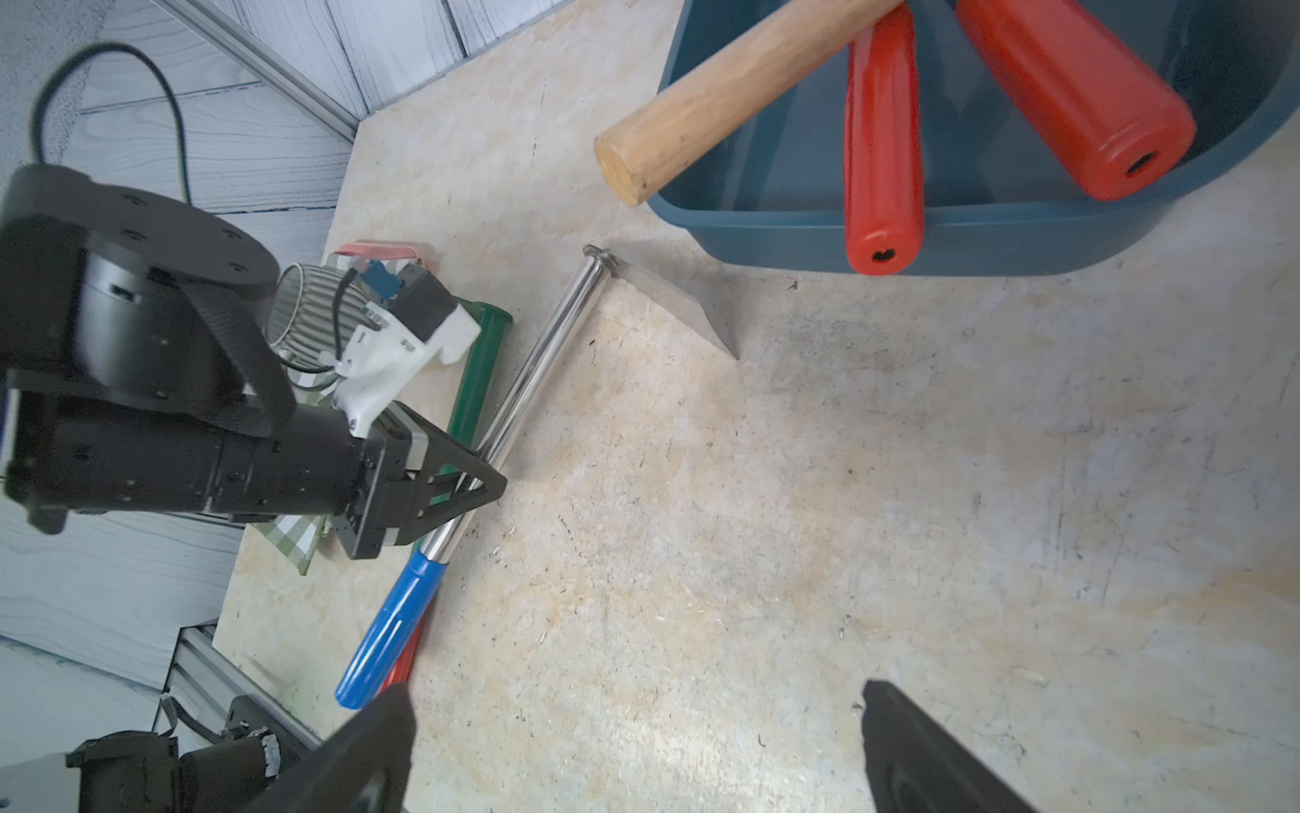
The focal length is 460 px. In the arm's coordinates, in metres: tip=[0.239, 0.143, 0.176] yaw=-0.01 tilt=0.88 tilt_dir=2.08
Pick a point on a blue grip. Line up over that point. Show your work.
Blue grip: at (408, 599)
Where the gripper would land: (811, 620)
Gap right in the picture ≈ -0.265 m
Gap up in the picture ≈ 0.000 m
Picture right, in the arm's axes = (cos(yaw), sin(yaw)) = (cos(-0.01), sin(-0.01)) = (1.000, -0.010)
Picture up, in the arm's axes = (-sin(yaw), cos(yaw)) = (0.010, 1.000)
Move = gap right · picture right + gap up · picture up = -0.265 · (1.000, -0.010) + 0.000 · (0.010, 1.000) = (-0.265, 0.003) m
New position = tip + move = (0.239, 0.143) + (-0.265, 0.003) = (-0.026, 0.146) m
Length of the move = √((-0.265)² + 0.003²) = 0.265 m
Already lined up (within 0.02 m)? 0.265 ≥ 0.02, so no
